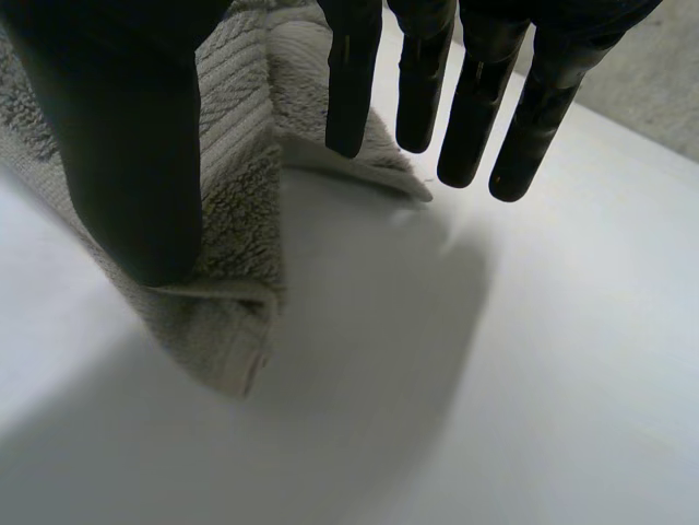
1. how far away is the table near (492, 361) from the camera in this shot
309 millimetres
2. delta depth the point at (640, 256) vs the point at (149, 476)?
190 millimetres
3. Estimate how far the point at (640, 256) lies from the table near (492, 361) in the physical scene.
221 millimetres
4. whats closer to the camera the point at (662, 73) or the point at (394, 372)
The point at (394, 372)
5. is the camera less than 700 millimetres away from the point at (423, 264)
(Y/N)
Y
